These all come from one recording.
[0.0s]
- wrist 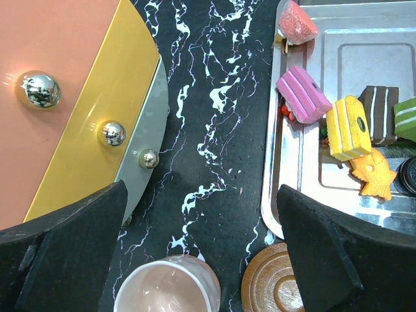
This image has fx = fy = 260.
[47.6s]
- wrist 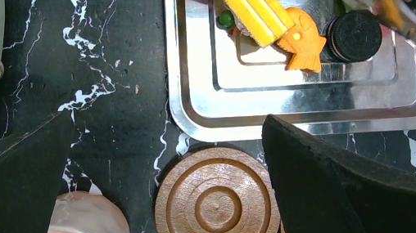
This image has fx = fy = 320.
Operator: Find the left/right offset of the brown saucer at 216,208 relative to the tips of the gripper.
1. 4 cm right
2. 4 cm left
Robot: 1
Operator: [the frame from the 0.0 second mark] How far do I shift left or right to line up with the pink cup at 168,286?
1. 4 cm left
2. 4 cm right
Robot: 1
